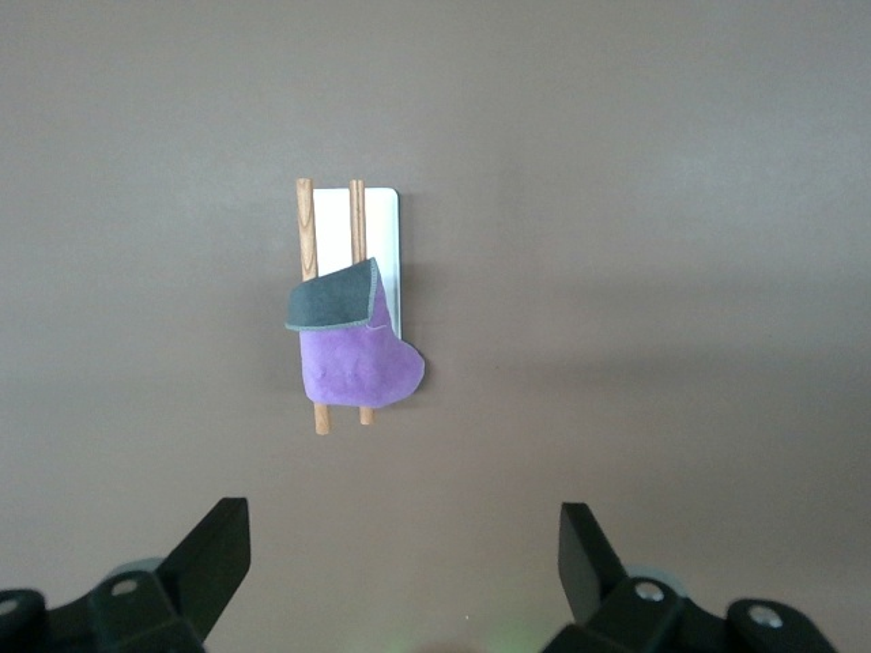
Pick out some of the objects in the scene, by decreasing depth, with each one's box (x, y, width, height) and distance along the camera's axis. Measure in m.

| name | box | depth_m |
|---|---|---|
| white rectangular box | [314, 188, 87, 149] | 0.584 |
| purple cloth | [299, 275, 126, 133] | 0.509 |
| wooden stick | [350, 180, 24, 246] | 0.488 |
| wooden stick | [297, 178, 34, 257] | 0.472 |

